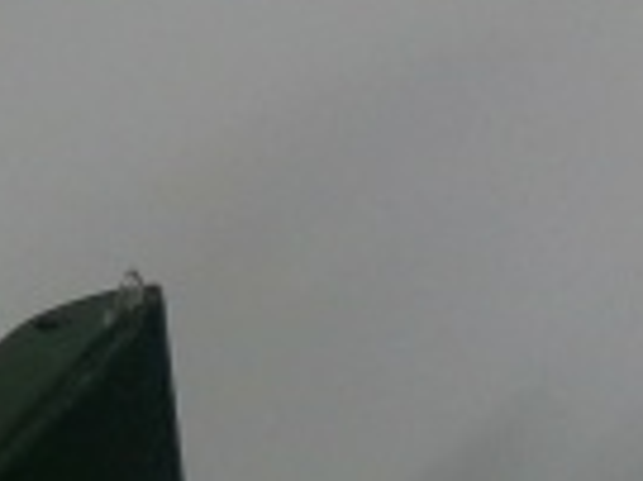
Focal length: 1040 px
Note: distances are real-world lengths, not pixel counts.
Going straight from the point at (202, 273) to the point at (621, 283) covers 2.5 inches.
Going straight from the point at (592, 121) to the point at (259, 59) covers 2.3 inches.
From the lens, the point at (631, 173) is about 6.1 inches away.
